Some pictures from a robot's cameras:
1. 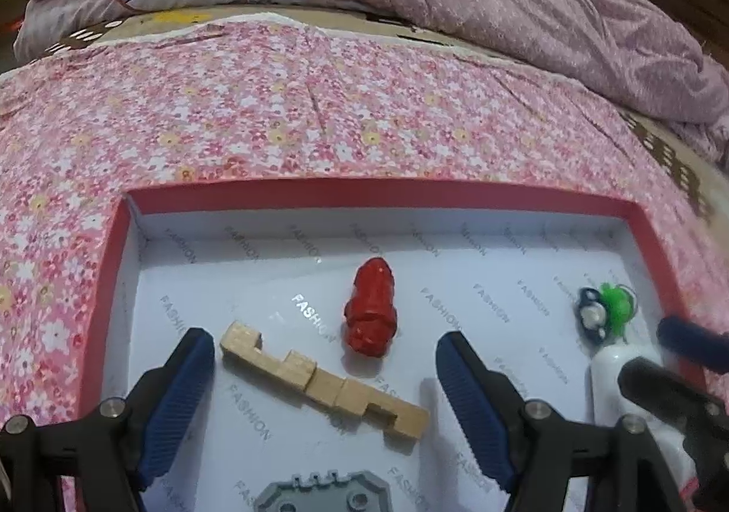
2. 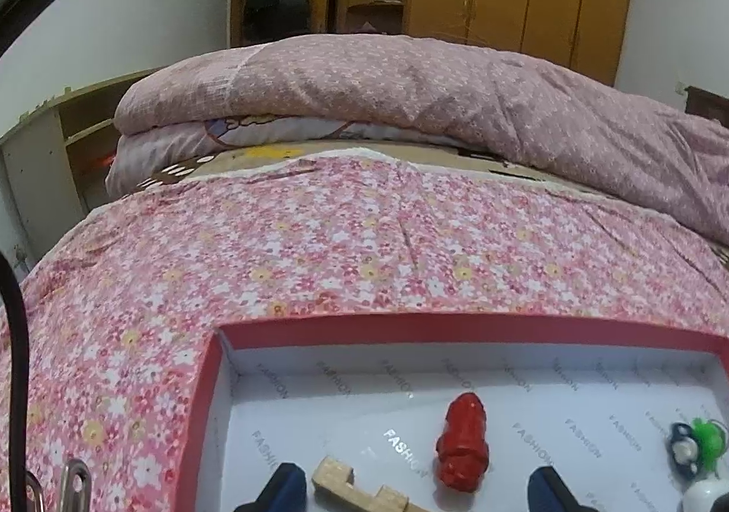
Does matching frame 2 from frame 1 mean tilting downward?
no
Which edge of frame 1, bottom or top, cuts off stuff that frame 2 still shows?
top
